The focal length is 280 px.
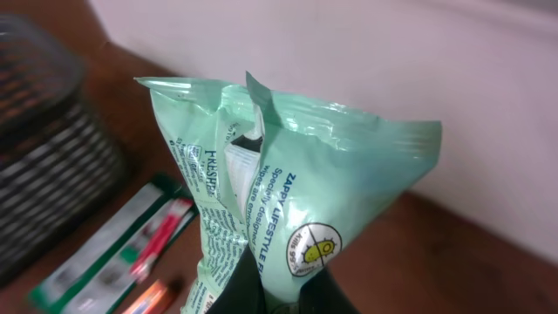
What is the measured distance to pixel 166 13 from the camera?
25.05 inches

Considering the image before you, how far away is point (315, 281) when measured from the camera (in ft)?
0.21

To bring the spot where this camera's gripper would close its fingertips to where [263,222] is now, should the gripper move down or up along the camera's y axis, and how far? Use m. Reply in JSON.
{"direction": "up", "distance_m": 0.018}

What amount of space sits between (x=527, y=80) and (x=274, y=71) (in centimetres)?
39.2

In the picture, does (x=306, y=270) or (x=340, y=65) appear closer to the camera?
(x=306, y=270)

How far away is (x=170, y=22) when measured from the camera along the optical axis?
25.68 inches

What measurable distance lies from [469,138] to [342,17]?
0.27 meters

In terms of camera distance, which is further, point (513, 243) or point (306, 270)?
point (513, 243)

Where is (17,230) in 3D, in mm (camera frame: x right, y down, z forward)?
(-407, 118, 441)

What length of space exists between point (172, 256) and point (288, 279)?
51.7 centimetres

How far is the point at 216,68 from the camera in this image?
674 millimetres

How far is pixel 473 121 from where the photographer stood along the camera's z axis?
40.9cm

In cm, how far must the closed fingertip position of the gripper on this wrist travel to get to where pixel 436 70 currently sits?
39.8

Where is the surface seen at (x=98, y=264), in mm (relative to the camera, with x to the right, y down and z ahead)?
(-318, 194, 499)

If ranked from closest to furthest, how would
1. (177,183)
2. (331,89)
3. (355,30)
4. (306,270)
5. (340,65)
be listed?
(306,270) < (355,30) < (340,65) < (331,89) < (177,183)

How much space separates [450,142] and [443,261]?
220mm

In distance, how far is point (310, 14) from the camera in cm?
43.6

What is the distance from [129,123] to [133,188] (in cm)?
19.6

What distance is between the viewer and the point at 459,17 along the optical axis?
0.33 metres

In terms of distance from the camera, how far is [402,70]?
0.41m

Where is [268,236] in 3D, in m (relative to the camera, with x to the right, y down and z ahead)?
(-0.002, 0.021, 0.072)

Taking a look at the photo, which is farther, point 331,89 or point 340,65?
point 331,89

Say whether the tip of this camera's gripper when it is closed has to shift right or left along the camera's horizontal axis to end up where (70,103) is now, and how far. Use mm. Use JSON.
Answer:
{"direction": "left", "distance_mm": 284}

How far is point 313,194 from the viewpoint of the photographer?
0.07 meters

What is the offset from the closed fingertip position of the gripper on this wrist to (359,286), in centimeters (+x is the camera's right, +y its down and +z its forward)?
(14.4, 19.2, 39.3)

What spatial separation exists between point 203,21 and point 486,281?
28.51 inches

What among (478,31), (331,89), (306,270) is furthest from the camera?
(331,89)
